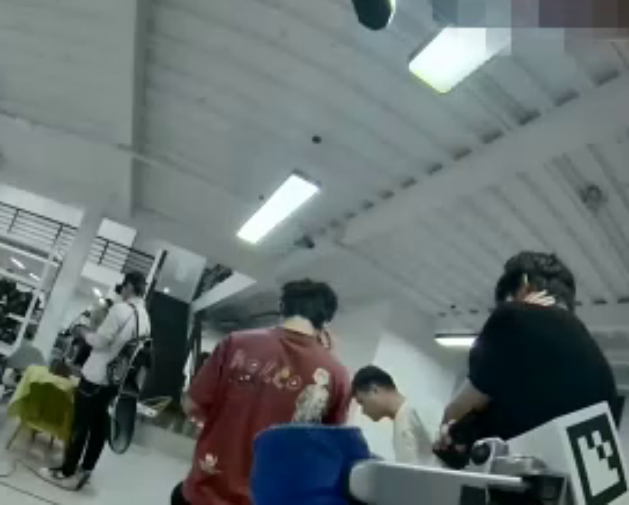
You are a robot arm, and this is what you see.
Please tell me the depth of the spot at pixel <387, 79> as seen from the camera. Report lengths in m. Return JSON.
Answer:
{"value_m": 2.12}
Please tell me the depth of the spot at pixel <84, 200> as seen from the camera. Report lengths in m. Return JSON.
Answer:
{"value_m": 3.93}
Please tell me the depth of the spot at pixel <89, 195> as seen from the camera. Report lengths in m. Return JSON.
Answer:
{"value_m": 3.97}
